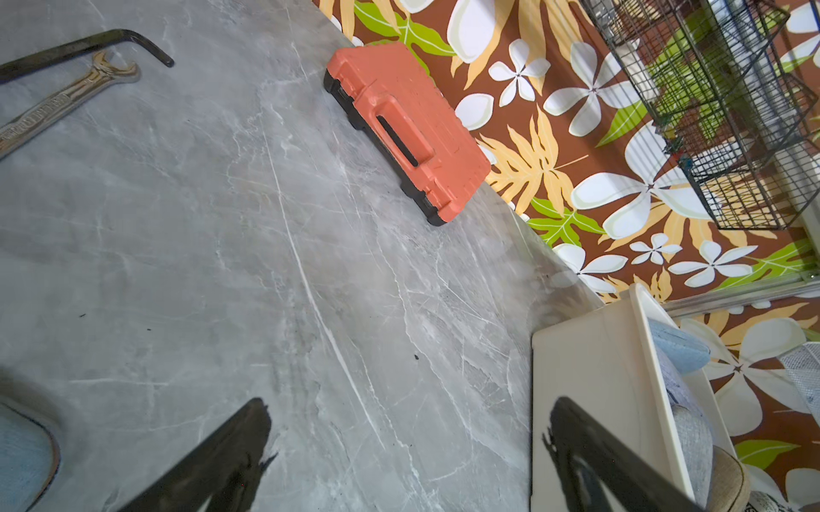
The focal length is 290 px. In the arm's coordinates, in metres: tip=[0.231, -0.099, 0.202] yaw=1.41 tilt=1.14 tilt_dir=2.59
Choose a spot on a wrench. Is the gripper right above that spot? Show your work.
Wrench: pixel (72, 94)
Going straight down, the gripper lands at: (254, 425)
Error right in the picture: about -0.189 m
Error up in the picture: about 0.216 m
Picture right, in the arm's axes = (cos(yaw), sin(yaw)) = (cos(1.41), sin(1.41)) = (0.160, 0.987)
Picture up, in the arm's axes = (-sin(yaw), cos(yaw)) = (-0.987, 0.160)
Move = error right * picture right + error up * picture up = -0.189 * (0.160, 0.987) + 0.216 * (-0.987, 0.160) = (-0.243, -0.152) m
Goal = tip + move = (0.231, -0.099) + (-0.243, -0.152) = (-0.012, -0.251) m
Length of the move = sqrt((-0.243)^2 + (-0.152)^2) = 0.287 m
Lined up (within 0.02 m)? 0.287 >= 0.02, so no
